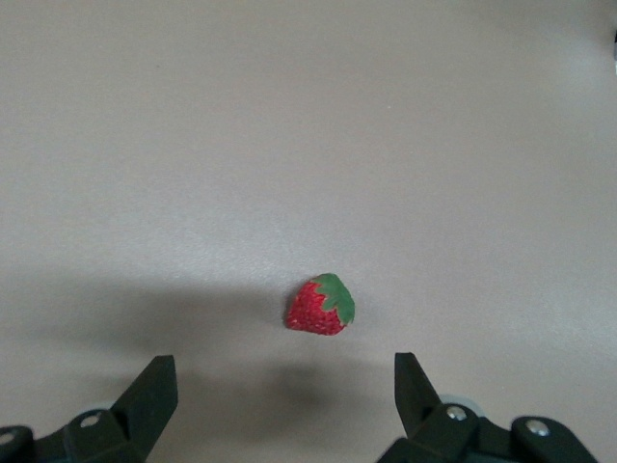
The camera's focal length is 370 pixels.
Which one is less deep in the scene, the spot at pixel (145, 272) or the spot at pixel (433, 196)?
The spot at pixel (145, 272).
Which one is less deep in the scene, the spot at pixel (448, 335) or the spot at pixel (512, 97)?
The spot at pixel (448, 335).
Which one is less deep in the scene, the spot at pixel (77, 379) or the spot at pixel (577, 423)?
The spot at pixel (77, 379).
